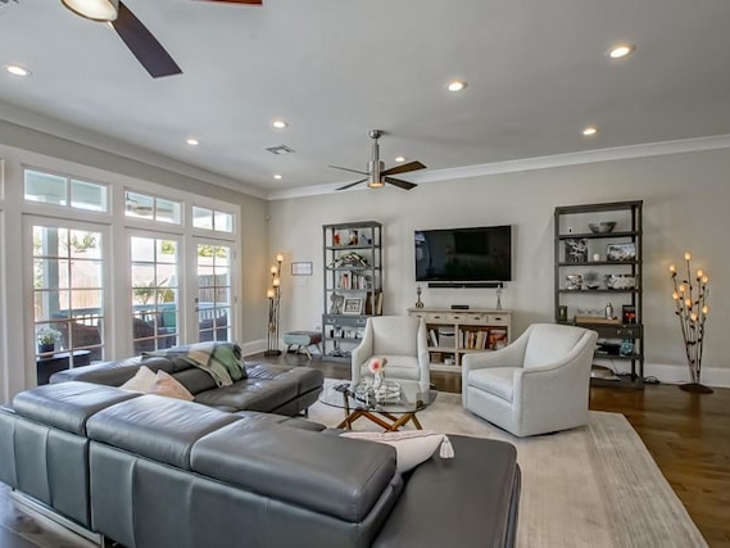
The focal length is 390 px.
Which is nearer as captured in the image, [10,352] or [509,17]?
[509,17]

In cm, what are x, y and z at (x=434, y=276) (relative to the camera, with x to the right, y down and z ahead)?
(103, 4, 574)

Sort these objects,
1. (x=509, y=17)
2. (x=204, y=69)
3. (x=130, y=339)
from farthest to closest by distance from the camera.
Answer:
(x=130, y=339), (x=204, y=69), (x=509, y=17)

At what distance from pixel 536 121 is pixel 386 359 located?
2.93m

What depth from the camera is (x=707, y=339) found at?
4.61 meters

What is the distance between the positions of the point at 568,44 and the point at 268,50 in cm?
207

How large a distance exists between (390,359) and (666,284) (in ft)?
11.7

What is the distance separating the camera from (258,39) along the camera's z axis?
258 cm

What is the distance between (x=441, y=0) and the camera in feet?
7.35

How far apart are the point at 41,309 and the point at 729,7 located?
601 centimetres

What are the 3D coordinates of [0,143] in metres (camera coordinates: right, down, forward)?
(-3.39, -1.22, 3.59)

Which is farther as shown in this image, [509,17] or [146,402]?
[509,17]

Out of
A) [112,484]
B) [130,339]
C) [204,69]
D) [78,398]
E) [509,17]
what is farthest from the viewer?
[130,339]

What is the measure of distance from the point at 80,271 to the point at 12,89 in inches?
72.4

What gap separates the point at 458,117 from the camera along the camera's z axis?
385 centimetres

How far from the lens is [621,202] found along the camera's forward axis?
478 cm

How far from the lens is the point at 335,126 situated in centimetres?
406

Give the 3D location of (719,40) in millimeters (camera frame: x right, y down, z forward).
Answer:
(2383, -1572, 2606)

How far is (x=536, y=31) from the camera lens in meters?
2.51

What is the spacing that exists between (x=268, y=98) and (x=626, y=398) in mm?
4714

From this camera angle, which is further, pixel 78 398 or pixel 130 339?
pixel 130 339

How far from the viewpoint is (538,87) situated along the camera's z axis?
3.26 metres

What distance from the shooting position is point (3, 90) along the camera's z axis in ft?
10.8
